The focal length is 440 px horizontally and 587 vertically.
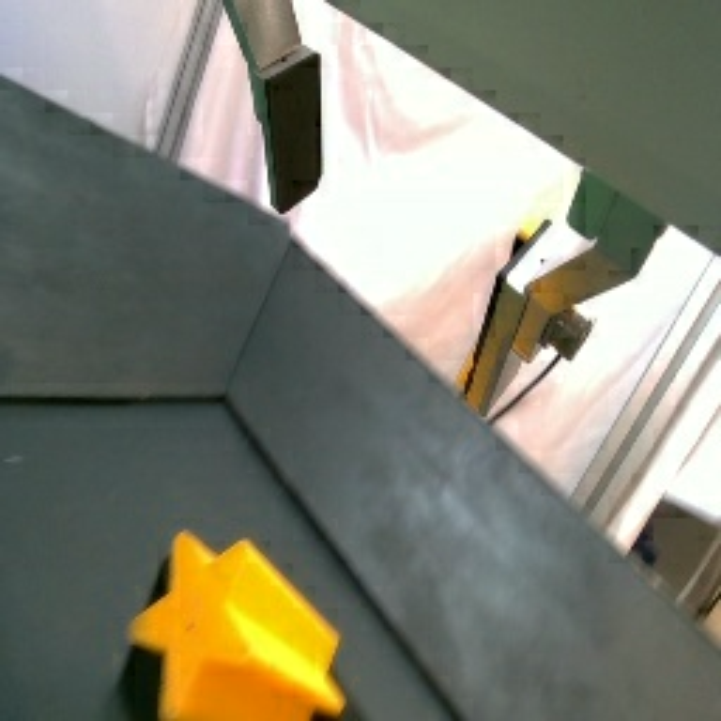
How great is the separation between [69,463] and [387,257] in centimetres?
48.1

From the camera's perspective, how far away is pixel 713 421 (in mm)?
452

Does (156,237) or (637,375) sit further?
(637,375)

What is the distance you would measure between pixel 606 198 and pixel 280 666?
18.0cm

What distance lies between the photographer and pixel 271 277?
0.62 m

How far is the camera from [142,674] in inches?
9.54

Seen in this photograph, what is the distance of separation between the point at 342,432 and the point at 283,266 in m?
0.23

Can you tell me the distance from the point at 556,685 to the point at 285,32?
1.407ft

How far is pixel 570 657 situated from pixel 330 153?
0.65m

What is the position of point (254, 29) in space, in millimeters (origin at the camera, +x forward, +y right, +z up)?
(123, -27, 70)

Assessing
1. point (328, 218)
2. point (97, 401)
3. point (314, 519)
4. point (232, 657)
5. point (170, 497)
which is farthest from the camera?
point (328, 218)

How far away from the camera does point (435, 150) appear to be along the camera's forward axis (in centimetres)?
67.0

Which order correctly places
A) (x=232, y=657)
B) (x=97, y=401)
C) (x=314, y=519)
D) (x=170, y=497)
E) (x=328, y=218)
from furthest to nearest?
(x=328, y=218)
(x=314, y=519)
(x=97, y=401)
(x=170, y=497)
(x=232, y=657)

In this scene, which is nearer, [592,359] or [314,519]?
[314,519]

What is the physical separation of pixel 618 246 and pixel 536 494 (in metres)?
0.42

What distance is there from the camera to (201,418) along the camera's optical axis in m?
0.49

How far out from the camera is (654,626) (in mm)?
402

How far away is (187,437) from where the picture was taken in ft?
1.49

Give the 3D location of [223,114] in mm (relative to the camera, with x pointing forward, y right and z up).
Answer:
(901, -263, 385)

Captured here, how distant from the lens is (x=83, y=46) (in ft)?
2.70

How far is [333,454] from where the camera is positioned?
49.2 cm

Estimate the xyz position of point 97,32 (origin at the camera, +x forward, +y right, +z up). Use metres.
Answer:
(0.829, -0.484, 0.472)

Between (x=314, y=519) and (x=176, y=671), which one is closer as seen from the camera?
(x=176, y=671)
